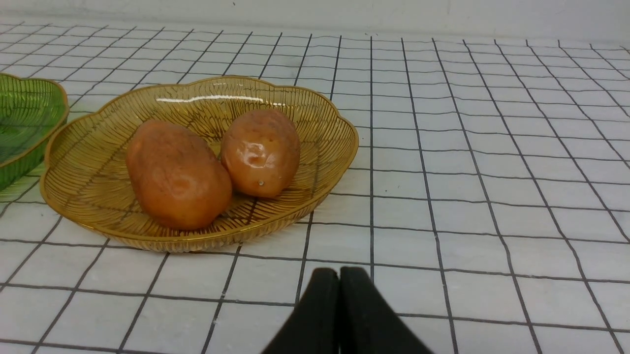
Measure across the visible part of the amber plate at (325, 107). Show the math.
True size ~ 24.1 cm
Edge pixels: (40, 187), (358, 142)
Apparent size = sqrt((358 - 40)**2 + (187 - 142)**2) = 321 px
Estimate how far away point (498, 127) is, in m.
0.48
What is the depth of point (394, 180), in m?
0.40
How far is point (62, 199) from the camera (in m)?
0.34
